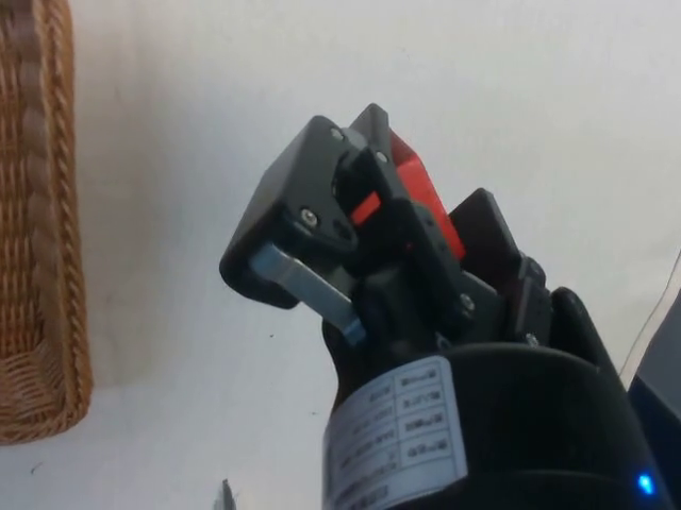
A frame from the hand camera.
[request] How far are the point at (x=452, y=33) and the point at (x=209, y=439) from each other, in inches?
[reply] 15in
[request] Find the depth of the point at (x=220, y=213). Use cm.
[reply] 44cm
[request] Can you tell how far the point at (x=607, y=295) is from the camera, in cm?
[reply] 60cm
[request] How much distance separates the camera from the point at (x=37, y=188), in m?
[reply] 0.36m
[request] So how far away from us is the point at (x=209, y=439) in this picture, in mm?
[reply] 549mm
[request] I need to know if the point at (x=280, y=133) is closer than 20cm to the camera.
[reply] No
